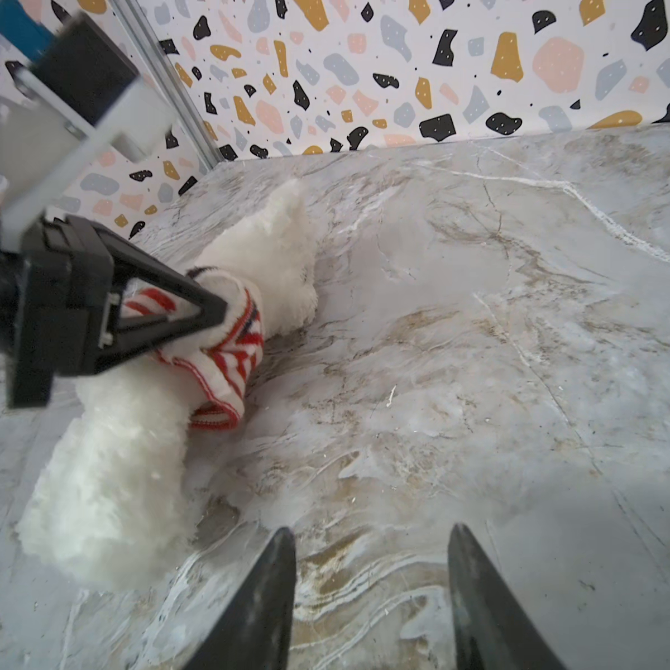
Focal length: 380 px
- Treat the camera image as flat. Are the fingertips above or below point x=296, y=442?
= below
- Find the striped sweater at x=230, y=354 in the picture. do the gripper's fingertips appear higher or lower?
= lower
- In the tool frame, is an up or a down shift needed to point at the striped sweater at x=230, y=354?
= down
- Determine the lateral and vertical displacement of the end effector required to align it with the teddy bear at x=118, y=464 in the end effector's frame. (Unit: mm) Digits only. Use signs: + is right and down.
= -144, 74
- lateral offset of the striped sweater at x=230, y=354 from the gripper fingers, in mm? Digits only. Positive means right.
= -96
